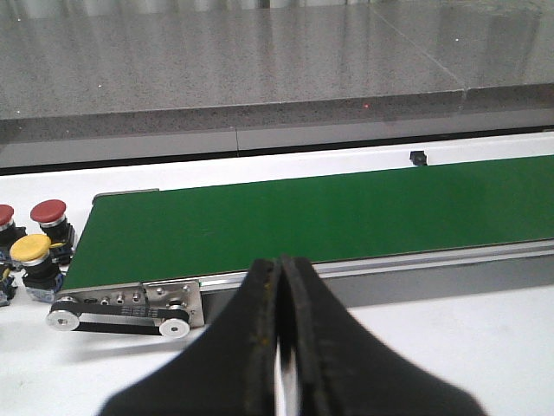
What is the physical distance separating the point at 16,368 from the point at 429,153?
24.53 inches

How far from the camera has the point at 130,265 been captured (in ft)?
1.376

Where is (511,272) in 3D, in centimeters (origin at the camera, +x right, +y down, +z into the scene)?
(26.6, 9.5, 48.8)

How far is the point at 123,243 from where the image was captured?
0.446 m

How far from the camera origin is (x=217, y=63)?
80.8cm

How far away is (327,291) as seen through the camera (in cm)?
9.6

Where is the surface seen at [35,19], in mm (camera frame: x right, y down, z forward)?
(-630, -439, 1110)

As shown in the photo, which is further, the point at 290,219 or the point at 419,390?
the point at 290,219

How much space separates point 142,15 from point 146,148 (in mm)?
616

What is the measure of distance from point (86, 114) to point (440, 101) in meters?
0.548

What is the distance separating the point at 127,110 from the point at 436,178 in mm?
453

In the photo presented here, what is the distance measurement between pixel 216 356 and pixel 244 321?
0.013 meters

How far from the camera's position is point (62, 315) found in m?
0.375

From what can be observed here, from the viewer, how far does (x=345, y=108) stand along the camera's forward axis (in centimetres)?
67.6

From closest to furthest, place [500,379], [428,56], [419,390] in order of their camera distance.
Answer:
[419,390] < [500,379] < [428,56]

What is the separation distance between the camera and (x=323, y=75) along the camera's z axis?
74.2 cm

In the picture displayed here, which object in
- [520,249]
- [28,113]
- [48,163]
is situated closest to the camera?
[520,249]

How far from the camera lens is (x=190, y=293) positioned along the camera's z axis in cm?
41.1

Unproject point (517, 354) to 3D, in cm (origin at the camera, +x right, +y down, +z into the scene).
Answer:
(22.6, 15.6, 40.4)

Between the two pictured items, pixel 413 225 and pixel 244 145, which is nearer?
pixel 413 225

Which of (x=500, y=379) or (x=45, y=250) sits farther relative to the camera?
(x=45, y=250)

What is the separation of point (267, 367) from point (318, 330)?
13 millimetres

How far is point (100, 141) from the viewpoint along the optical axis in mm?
674
